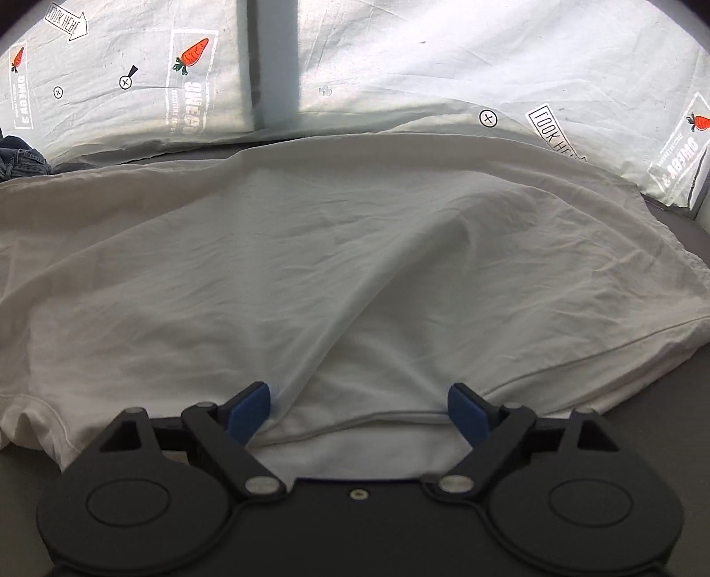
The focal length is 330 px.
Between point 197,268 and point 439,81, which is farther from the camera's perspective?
point 439,81

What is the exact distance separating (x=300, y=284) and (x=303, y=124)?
0.333 meters

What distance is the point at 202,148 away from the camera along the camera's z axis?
413mm

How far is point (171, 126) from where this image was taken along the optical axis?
0.413 meters

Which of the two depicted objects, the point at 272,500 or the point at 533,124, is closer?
the point at 272,500

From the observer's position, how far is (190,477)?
52mm

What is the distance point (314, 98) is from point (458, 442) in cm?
44.1

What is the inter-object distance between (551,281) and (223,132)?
469 mm

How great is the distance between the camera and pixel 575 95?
1.146 ft

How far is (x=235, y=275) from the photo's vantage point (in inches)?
7.43

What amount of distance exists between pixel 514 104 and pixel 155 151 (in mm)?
556

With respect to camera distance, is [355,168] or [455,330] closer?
[455,330]

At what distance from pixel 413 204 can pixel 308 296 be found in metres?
0.151

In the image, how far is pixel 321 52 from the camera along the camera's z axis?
12.94 inches

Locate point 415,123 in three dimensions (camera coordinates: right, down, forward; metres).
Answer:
(0.073, -0.257, 0.408)

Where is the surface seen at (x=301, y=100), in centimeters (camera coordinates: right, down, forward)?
(-8.4, -28.4, 38.4)

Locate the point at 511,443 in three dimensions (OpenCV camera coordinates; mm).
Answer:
(36, 33, 69)

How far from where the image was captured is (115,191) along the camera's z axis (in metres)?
0.225

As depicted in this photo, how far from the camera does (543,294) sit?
0.208 m

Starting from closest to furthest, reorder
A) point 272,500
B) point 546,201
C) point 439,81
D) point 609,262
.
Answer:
point 272,500 < point 609,262 < point 546,201 < point 439,81

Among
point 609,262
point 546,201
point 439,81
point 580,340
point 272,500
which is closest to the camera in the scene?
point 272,500

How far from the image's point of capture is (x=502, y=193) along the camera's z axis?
25.6cm

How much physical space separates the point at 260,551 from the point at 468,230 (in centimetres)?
21.9
